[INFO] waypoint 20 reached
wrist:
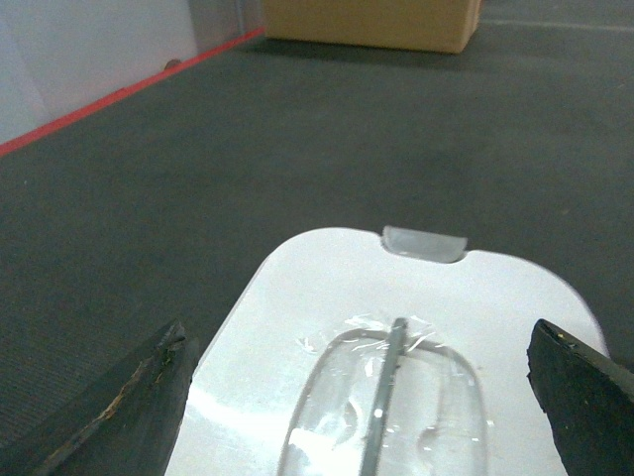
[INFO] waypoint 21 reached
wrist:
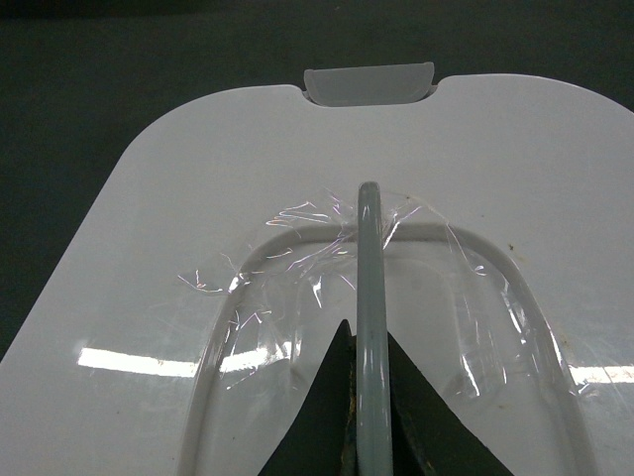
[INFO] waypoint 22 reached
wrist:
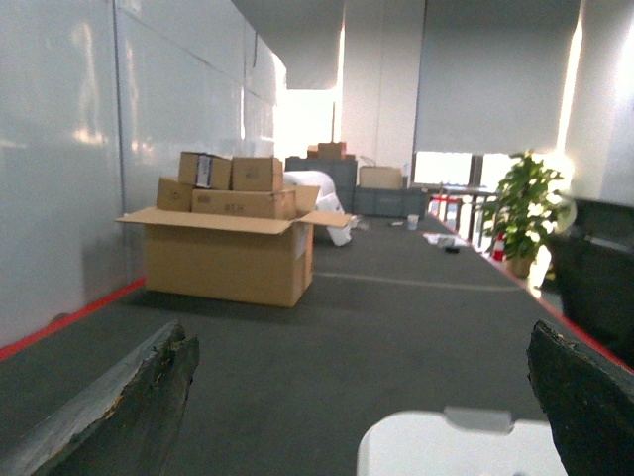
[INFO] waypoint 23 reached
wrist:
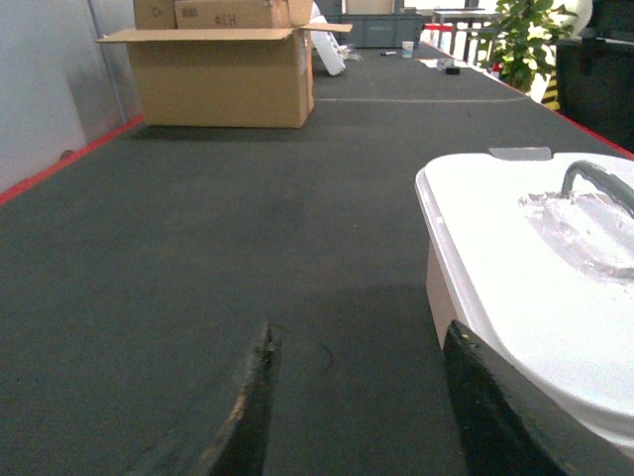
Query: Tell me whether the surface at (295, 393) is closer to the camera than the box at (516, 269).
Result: nope
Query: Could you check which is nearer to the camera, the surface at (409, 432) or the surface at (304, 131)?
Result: surface at (409, 432)
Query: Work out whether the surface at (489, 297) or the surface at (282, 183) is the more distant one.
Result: surface at (282, 183)
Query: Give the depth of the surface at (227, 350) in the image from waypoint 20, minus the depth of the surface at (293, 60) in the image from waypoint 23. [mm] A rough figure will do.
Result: -772
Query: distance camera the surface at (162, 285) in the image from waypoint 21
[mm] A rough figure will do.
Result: 134
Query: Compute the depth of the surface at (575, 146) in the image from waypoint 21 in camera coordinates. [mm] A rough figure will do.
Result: 160
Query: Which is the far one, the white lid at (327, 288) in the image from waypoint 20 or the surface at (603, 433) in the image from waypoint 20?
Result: white lid at (327, 288) in the image from waypoint 20
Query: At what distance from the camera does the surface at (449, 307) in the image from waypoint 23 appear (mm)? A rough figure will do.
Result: 312
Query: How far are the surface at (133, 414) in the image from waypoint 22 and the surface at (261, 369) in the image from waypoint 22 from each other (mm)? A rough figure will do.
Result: 763
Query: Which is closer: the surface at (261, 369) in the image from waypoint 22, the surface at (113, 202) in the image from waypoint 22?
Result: surface at (261, 369) in the image from waypoint 22
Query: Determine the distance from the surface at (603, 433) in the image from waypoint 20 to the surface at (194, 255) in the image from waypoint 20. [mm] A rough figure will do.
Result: 310
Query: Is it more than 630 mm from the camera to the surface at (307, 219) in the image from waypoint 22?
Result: yep
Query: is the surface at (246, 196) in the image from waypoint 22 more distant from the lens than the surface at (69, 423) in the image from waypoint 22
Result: yep
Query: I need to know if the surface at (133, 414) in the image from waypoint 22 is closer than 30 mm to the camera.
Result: nope
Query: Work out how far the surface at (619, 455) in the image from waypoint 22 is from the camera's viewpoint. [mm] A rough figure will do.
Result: 73
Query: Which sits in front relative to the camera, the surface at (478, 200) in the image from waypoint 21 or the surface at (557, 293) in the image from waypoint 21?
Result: surface at (557, 293) in the image from waypoint 21
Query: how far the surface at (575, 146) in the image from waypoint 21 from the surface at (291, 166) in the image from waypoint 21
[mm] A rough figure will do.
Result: 115
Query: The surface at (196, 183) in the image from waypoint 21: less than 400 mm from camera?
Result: yep
